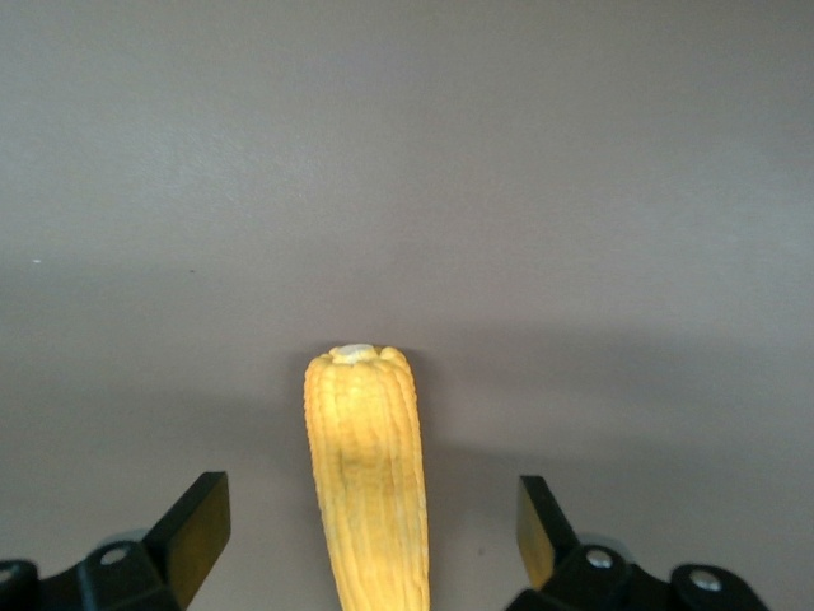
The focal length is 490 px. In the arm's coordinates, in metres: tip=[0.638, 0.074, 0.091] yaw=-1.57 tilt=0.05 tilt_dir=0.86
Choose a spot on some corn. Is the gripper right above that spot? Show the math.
Corn: at (360, 388)
Where the gripper would land: (387, 438)
Offset right in the image ≈ -0.011 m
Offset up in the image ≈ 0.022 m
Image right, in the arm's axes = (cos(yaw), sin(yaw)) = (cos(-1.57), sin(-1.57)) = (0.001, -1.000)
Image up, in the arm's axes = (-sin(yaw), cos(yaw)) = (1.000, 0.001)
Move = offset right × image right + offset up × image up = -0.011 × (0.001, -1.000) + 0.022 × (1.000, 0.001) = (0.022, 0.011) m
Target = tip + move = (0.638, 0.074) + (0.022, 0.011) = (0.660, 0.085) m
Length of the move = √(0.022² + 0.011²) = 0.025 m
Lined up (within 0.02 m)? 0.025 ≥ 0.02, so no
